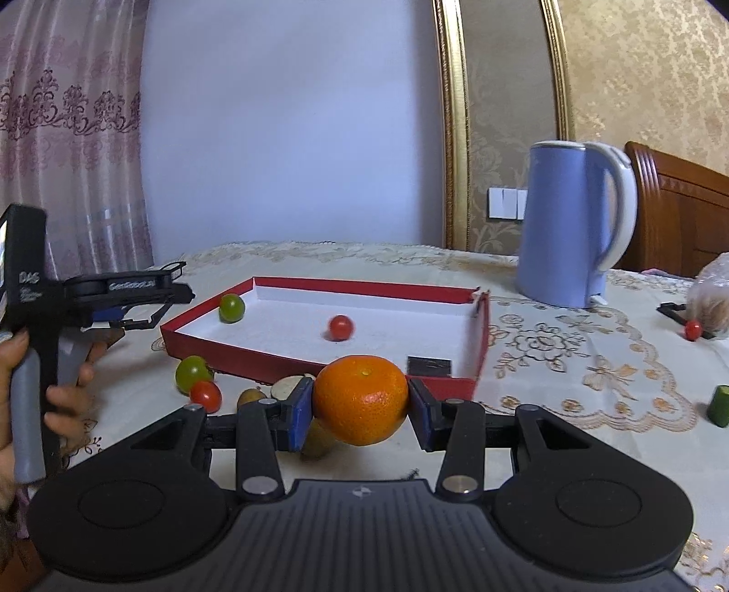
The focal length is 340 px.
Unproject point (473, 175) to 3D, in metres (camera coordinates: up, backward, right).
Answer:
(0.373, -0.901, 0.325)

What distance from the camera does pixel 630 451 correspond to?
0.165 meters

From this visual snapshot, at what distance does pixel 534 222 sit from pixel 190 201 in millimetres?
1224

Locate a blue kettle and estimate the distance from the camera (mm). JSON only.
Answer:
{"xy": [570, 228], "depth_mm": 385}

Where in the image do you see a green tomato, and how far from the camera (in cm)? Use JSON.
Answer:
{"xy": [231, 308], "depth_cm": 39.8}

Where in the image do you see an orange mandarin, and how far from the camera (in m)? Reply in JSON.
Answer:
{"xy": [361, 400], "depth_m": 0.120}

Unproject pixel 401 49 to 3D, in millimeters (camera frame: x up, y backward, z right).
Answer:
(822, -874, 132)

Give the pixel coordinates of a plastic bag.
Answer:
(711, 296)

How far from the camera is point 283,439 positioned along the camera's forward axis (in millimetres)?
92

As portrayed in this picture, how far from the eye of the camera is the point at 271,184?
1108mm

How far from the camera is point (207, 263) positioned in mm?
729

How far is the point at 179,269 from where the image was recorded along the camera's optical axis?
0.653 meters

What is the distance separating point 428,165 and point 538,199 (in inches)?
25.75

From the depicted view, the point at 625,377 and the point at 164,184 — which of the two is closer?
the point at 625,377

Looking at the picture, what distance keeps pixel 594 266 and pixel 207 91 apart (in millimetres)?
1338

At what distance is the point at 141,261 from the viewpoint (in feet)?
4.217

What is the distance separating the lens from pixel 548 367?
281mm

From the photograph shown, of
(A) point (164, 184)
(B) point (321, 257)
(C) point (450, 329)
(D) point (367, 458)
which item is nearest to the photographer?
(D) point (367, 458)

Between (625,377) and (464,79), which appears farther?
(464,79)

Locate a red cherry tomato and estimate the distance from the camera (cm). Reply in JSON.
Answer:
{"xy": [341, 327], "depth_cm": 34.9}

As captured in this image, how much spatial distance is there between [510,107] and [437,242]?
0.504m

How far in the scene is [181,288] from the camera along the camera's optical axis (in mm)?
243
